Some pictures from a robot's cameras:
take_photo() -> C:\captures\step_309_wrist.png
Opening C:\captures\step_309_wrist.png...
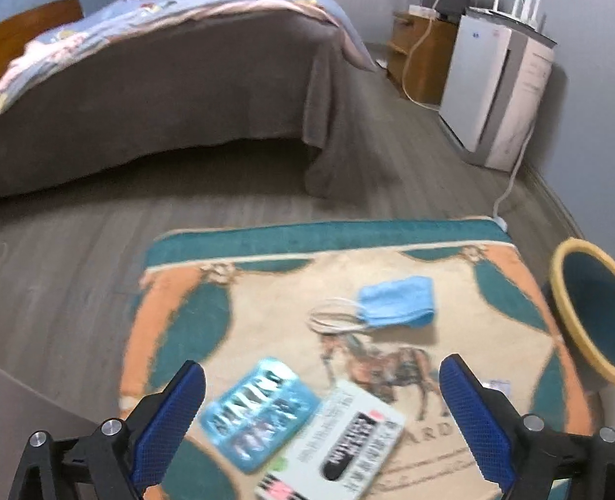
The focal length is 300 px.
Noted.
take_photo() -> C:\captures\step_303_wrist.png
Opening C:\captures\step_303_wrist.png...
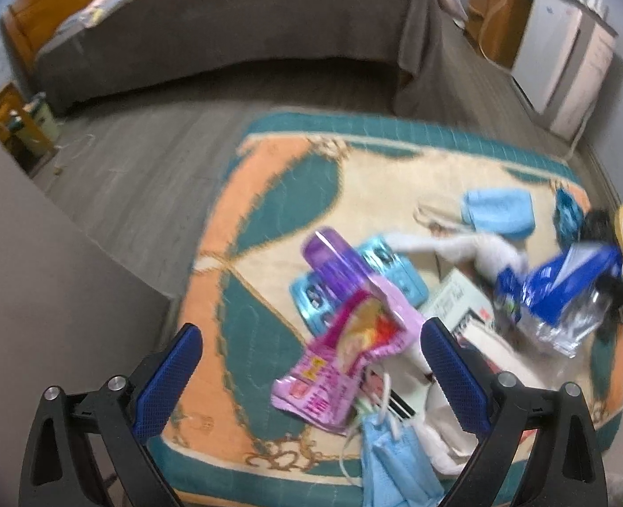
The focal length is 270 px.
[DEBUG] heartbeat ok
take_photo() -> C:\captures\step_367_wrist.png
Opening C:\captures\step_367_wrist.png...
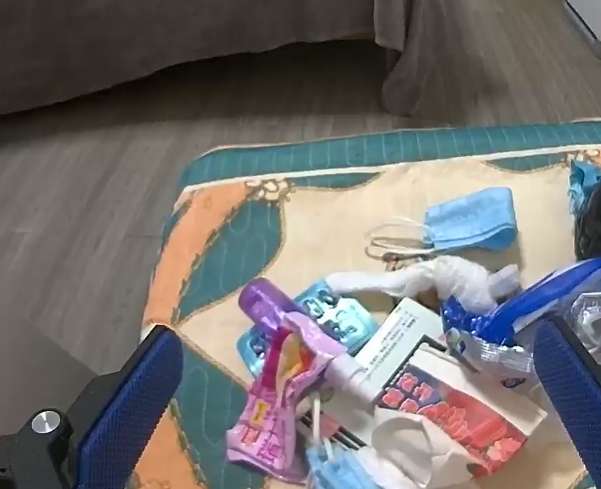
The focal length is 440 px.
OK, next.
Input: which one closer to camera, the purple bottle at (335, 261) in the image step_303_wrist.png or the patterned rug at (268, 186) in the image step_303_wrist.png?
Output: The purple bottle
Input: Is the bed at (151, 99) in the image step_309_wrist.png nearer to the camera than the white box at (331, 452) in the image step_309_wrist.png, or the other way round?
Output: The white box
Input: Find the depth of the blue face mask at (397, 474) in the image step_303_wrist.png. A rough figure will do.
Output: 12 cm
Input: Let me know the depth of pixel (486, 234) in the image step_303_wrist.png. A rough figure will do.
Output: 20 cm
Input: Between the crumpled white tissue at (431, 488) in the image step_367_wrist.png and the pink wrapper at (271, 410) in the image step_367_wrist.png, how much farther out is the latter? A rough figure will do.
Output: 7 cm
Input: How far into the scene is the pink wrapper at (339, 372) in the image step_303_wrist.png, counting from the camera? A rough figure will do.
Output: 16 cm
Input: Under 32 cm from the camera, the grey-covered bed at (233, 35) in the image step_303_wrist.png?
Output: No
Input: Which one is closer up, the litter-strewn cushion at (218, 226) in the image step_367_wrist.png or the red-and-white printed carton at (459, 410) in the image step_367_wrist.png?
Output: The red-and-white printed carton
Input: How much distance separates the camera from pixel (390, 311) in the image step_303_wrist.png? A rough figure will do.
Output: 14 cm
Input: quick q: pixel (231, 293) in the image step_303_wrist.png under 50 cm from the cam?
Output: Yes
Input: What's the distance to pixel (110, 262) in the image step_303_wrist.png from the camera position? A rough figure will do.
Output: 24 cm
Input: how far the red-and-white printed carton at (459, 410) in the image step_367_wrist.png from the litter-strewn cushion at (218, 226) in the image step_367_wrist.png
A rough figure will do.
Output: 28 cm
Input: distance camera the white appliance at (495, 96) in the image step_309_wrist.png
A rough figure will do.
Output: 79 cm
